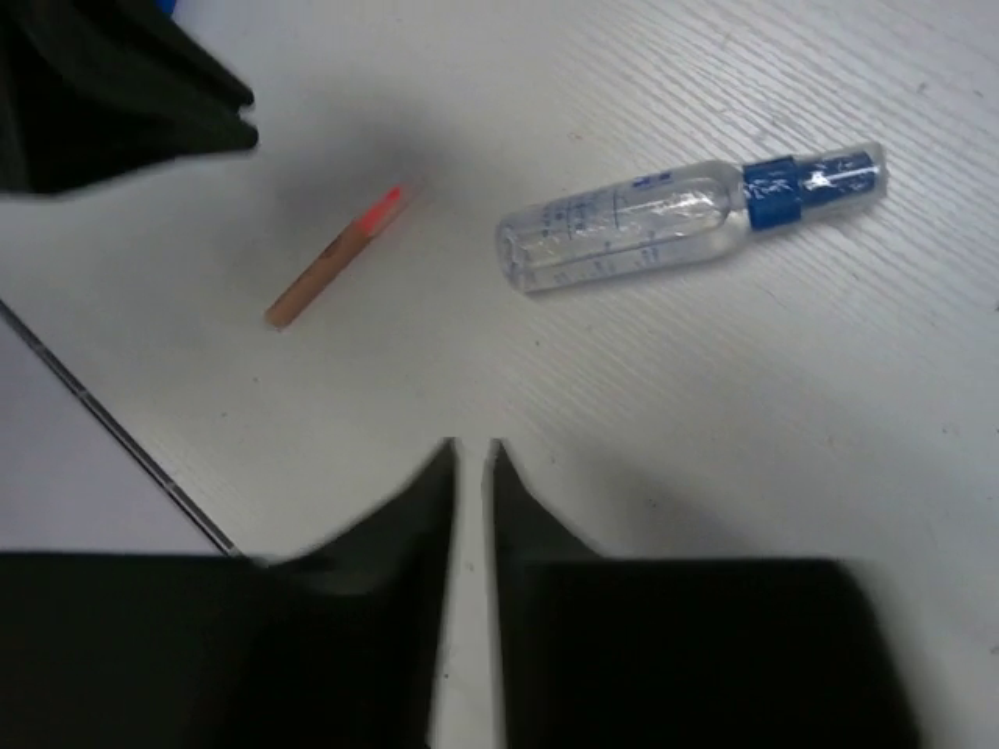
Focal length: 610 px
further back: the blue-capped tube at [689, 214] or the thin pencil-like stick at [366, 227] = thin pencil-like stick
